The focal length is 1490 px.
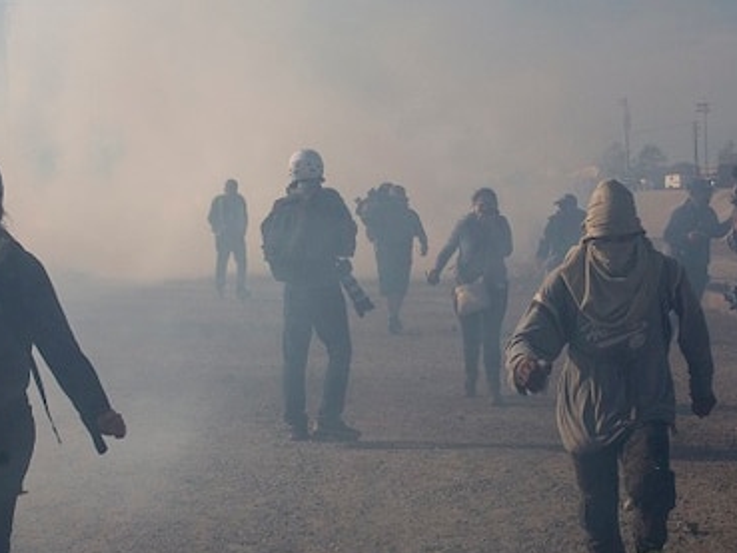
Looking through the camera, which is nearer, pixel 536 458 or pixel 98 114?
pixel 536 458

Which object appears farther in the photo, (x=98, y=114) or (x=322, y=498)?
(x=98, y=114)

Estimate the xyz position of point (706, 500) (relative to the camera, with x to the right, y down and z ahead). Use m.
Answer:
(1.89, 1.25, 8.29)

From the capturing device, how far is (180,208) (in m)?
44.2

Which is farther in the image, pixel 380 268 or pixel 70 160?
pixel 70 160

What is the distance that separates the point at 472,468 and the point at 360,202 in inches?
407

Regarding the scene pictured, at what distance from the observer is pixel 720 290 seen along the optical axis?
24990 millimetres

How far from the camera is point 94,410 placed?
5.29m

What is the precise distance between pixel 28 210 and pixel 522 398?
3165 cm

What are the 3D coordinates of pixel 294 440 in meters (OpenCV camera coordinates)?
(-0.53, 1.19, 10.86)

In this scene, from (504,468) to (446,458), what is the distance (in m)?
0.56

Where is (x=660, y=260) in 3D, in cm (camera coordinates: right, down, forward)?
(116, -6, 591)

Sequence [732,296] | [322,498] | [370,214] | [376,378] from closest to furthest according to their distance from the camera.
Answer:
[322,498] < [732,296] < [376,378] < [370,214]

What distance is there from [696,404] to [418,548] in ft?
6.23

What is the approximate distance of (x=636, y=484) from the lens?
5.79m

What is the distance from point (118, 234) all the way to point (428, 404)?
29509 millimetres

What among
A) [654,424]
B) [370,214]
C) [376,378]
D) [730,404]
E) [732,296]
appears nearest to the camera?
[654,424]

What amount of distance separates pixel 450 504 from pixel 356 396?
5.21 metres

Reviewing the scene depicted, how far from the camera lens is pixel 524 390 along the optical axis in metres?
5.74

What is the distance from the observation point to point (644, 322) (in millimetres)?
5795

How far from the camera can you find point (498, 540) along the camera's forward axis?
750 cm

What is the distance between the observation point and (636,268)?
5.86m

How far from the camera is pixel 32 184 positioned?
43.7 m
